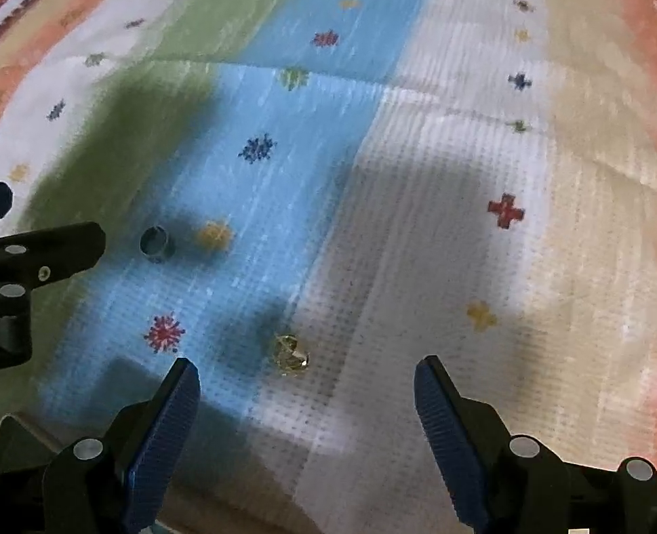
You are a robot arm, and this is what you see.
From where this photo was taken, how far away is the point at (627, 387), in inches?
About 6.4 inches from the camera.
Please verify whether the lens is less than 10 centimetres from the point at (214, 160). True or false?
false
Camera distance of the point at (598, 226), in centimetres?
It's roughly 19.3 centimetres from the lens.
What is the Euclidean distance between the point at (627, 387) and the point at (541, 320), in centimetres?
Roughly 6.1 centimetres.
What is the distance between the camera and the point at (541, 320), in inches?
Looks like 7.0 inches.
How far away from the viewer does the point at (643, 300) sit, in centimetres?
Somewhere near 17.6 centimetres.
